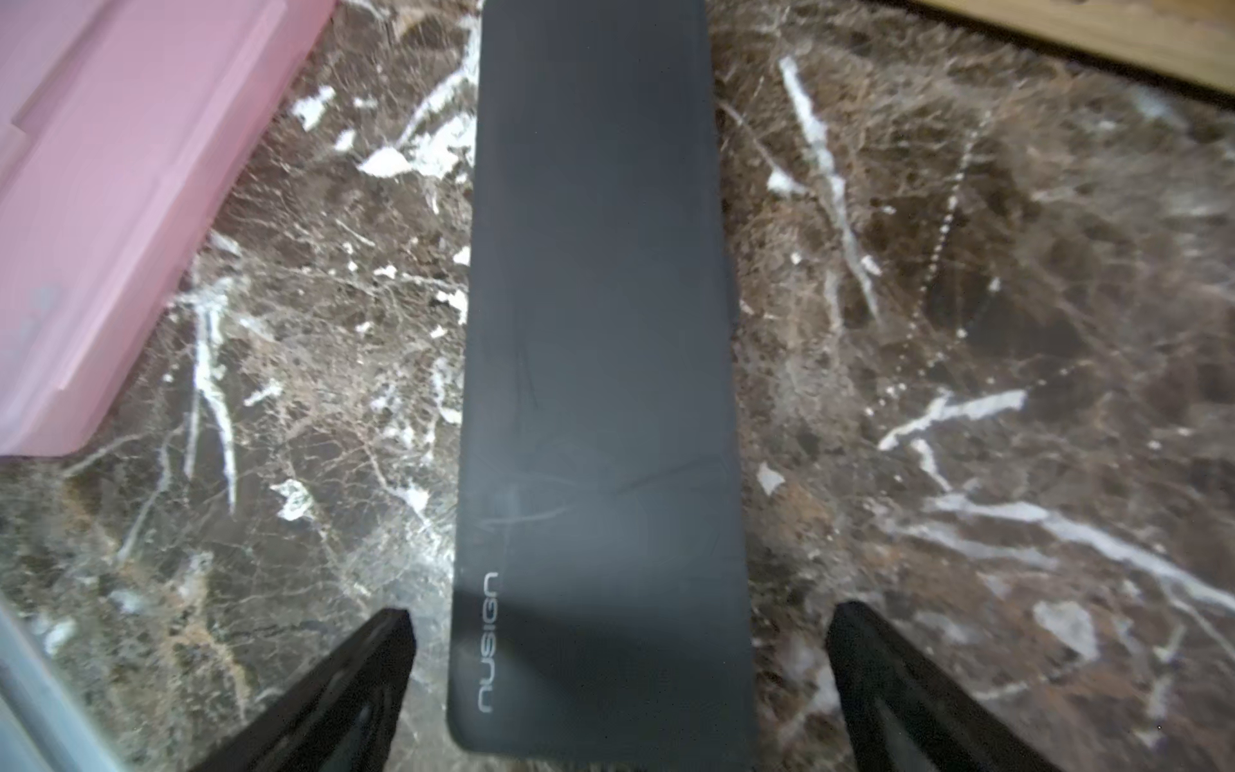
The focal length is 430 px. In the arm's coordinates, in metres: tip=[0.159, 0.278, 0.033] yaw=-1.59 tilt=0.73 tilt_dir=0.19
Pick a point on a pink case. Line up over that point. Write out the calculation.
Pink case: at (139, 87)
Spot straight below the gripper: (614, 634)
Offset right in the picture ≈ -0.186 m
Offset up in the picture ≈ 0.167 m
Picture right, in the arm's axes = (cos(yaw), sin(yaw)) = (cos(-1.59), sin(-1.59)) = (-0.019, -1.000)
Picture up, in the arm's axes = (-sin(yaw), cos(yaw)) = (1.000, -0.019)
Move = offset right · picture right + offset up · picture up = -0.186 · (-0.019, -1.000) + 0.167 · (1.000, -0.019) = (0.171, 0.183) m
Target = tip + move = (0.159, 0.278) + (0.171, 0.183) = (0.330, 0.461) m
Distance to move = √(0.171² + 0.183²) = 0.250 m
Lined up before moving (within 0.02 m)? 0.250 ≥ 0.02, so no
